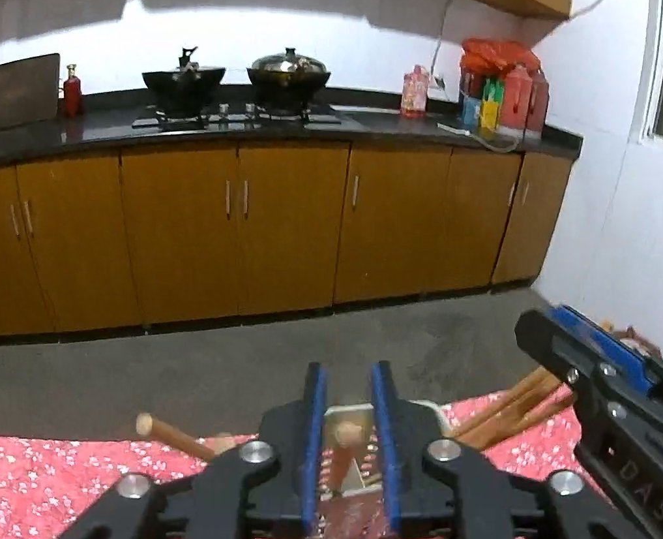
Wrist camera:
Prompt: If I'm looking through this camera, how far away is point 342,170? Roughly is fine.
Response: approx. 1.36 metres

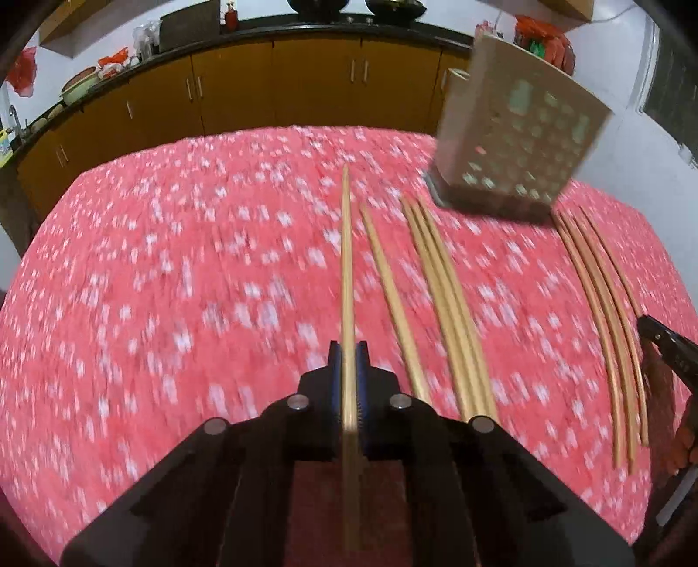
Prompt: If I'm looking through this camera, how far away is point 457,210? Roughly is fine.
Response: approx. 0.21 metres

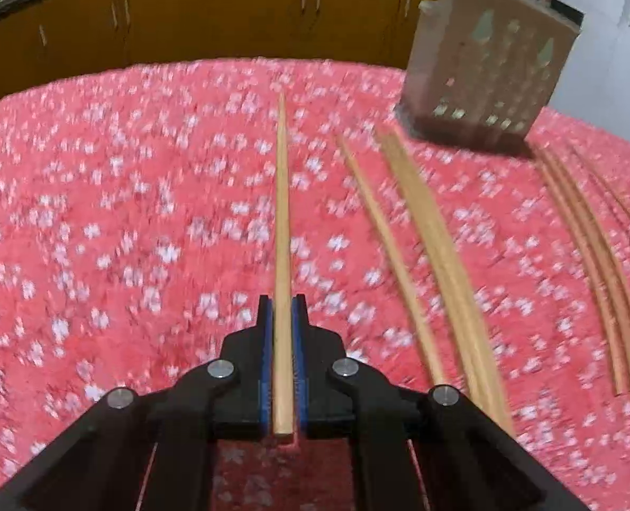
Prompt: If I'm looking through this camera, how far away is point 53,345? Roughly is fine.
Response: approx. 0.12 metres

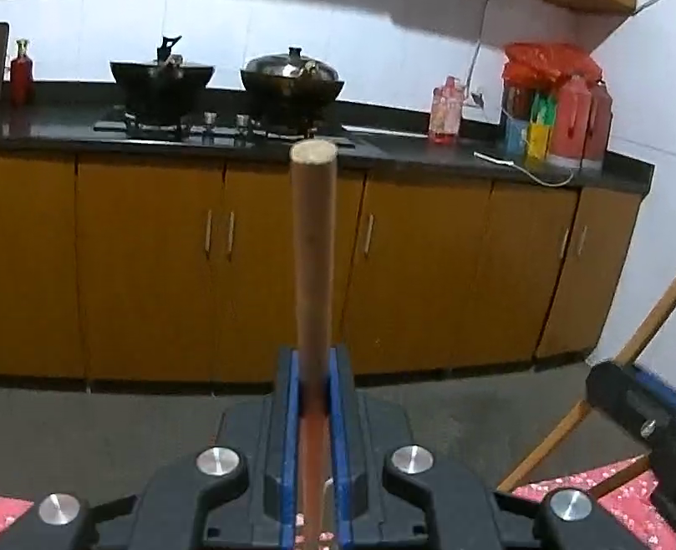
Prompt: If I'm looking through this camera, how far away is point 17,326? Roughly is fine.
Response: approx. 1.25 metres

